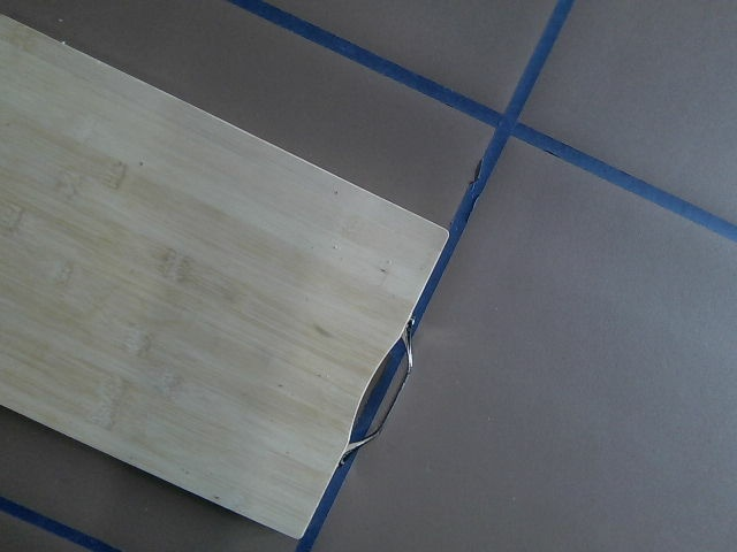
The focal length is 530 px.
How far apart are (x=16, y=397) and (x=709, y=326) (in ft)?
1.616

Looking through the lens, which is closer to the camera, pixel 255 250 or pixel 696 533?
pixel 255 250

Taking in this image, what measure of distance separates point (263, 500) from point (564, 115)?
344 mm

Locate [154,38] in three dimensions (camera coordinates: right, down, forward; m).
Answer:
(-0.146, -0.160, 0.361)

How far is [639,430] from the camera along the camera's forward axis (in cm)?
38.6

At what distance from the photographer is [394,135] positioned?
36.9 cm

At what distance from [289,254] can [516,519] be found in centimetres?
25.3

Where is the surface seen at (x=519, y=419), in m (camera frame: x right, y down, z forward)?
(0.108, 0.105, 0.384)

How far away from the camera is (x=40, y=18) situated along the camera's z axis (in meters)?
0.359

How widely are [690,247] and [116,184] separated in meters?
0.401

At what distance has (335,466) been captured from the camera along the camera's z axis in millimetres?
377

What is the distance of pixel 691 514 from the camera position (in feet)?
1.283

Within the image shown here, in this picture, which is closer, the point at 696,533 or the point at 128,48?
the point at 128,48

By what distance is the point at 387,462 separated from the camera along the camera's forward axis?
0.383 meters

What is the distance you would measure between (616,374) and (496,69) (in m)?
0.232

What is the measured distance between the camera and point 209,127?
0.360m

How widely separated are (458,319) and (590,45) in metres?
0.210

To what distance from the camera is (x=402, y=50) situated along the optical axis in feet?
1.199

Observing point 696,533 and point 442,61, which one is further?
point 696,533

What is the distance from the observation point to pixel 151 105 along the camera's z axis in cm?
35.9

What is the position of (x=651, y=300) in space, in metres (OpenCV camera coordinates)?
(0.201, 0.019, 0.380)
